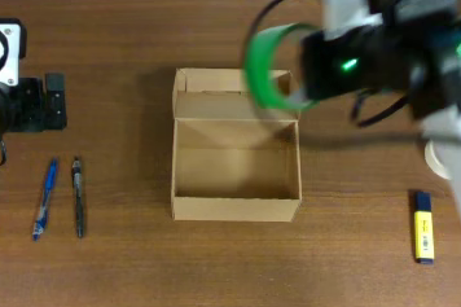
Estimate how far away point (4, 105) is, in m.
0.65
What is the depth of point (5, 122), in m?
0.65
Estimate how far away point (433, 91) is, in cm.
43.4
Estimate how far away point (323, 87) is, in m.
0.59
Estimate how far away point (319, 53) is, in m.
0.59
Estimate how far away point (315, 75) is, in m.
0.59
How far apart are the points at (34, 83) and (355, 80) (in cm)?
36.2
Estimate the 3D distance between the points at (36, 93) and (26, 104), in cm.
1.8
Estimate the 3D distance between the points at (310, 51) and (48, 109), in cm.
32.3
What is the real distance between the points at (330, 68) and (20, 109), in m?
0.35
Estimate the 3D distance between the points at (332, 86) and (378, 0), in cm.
11.7
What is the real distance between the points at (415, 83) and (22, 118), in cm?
45.1
